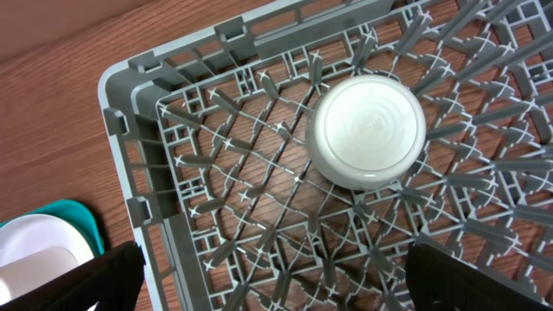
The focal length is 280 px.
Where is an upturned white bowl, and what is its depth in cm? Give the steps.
Position in the image: (367, 130)
Opposite edges: (322, 175), (408, 89)
Size in the image = sqrt((408 - 322)^2 + (175 - 89)^2) = 122 px
Real size: about 11.3 cm
Depth = focal length * real size / size in the image = 280 * 11.3 / 122 = 25.9 cm
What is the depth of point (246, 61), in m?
0.36
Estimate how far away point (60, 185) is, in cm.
39.7
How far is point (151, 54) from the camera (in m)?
0.28
